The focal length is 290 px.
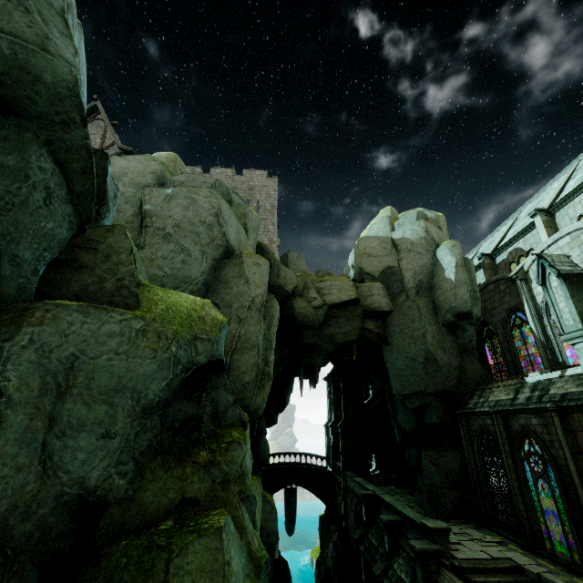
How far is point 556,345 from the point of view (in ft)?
53.5

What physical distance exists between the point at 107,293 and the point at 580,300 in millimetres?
15194

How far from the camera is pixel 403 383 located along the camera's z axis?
64.9ft

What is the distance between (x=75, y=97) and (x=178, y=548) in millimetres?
6292

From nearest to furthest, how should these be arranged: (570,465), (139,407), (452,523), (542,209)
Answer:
(139,407)
(570,465)
(452,523)
(542,209)

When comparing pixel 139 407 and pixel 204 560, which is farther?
pixel 139 407

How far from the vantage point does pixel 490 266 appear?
84.5 ft

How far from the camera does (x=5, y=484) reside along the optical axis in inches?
133

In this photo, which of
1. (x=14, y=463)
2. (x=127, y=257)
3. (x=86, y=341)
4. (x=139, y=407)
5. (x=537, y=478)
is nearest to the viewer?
(x=14, y=463)

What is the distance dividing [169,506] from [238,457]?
167 centimetres

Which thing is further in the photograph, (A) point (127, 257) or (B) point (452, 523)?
(B) point (452, 523)

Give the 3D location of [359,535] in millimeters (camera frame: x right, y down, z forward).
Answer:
(4463, 16026, 19172)

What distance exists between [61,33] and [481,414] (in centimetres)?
2138

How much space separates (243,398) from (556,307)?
12.4 metres

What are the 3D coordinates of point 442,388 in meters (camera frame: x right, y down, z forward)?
(9.50, 6.12, 18.38)

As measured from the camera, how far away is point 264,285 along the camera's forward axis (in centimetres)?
1010

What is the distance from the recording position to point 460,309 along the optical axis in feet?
62.5

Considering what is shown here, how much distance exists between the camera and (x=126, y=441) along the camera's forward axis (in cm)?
449

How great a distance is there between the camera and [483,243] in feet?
111

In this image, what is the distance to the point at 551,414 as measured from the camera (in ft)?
39.5

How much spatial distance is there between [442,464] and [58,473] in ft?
66.8

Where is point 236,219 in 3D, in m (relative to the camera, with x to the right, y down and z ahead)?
(-2.36, -3.06, 12.48)

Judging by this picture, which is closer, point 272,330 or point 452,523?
point 272,330
